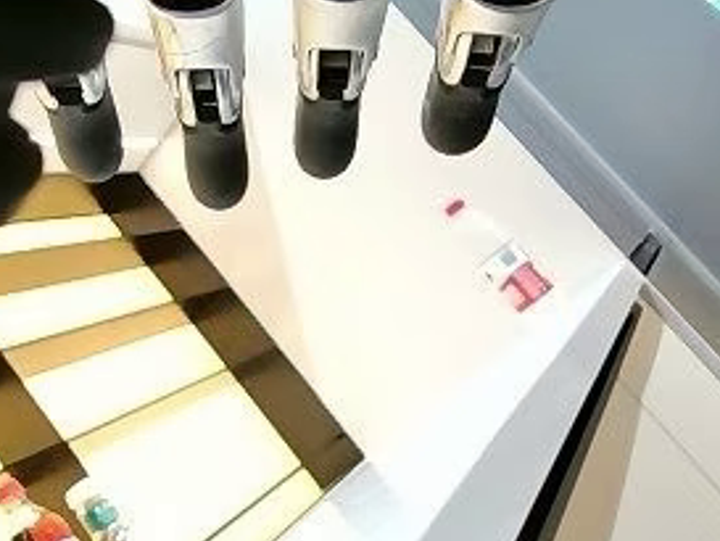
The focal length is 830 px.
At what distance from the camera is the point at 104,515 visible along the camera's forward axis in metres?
0.824

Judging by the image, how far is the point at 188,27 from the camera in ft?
0.501

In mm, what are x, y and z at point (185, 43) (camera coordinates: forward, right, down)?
(158, -32, -42)

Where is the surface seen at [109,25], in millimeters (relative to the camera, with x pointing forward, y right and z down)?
(74, -22, -21)

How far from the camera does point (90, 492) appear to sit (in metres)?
0.835

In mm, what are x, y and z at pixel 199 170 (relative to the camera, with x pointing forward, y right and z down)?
(189, -36, -23)

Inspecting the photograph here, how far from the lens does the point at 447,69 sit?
17.2 centimetres

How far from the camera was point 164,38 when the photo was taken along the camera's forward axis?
0.159m

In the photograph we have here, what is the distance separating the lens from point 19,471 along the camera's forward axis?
3.022 ft

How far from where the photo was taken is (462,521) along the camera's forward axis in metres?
0.386

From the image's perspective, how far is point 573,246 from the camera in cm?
123.1

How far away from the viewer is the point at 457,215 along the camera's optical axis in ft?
4.052
